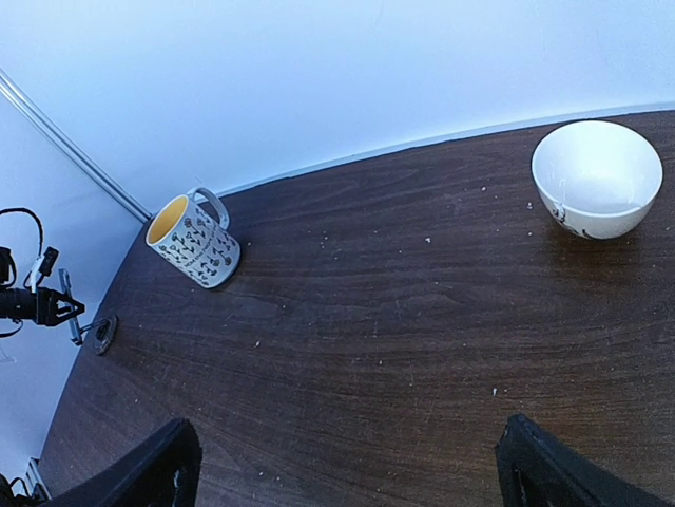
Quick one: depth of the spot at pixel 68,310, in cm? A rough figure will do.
Its depth is about 55cm.

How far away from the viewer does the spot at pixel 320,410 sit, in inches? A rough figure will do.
Looks like 12in.

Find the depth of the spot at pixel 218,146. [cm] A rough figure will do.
61cm.

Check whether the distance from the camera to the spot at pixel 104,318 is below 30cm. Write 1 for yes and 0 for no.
0

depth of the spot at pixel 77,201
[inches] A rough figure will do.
About 29in.

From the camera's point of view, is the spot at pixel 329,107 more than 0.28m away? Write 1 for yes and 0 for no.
1

